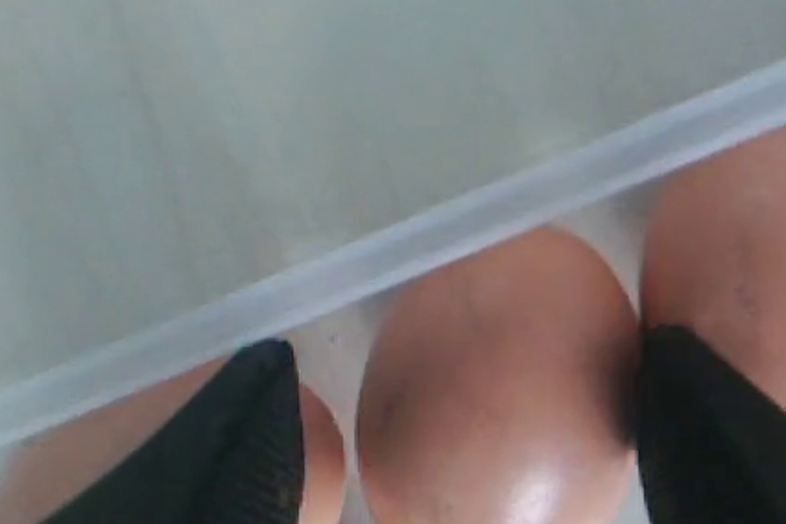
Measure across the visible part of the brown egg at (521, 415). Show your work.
Actual span ~ 3.7 cm
Opposite edges: (360, 406), (627, 422)
Span in pixels = sqrt((627 - 360)**2 + (422 - 406)**2) = 267 px
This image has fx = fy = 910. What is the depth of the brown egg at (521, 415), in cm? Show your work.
Depth = focal length * actual span / span in pixels = 910 * 3.7 / 267 = 12.6 cm
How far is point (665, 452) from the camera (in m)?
0.107
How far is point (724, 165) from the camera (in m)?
0.119
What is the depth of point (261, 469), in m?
0.098
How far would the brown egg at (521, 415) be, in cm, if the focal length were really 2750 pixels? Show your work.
Depth = focal length * actual span / span in pixels = 2750 * 3.7 / 267 = 38.1 cm
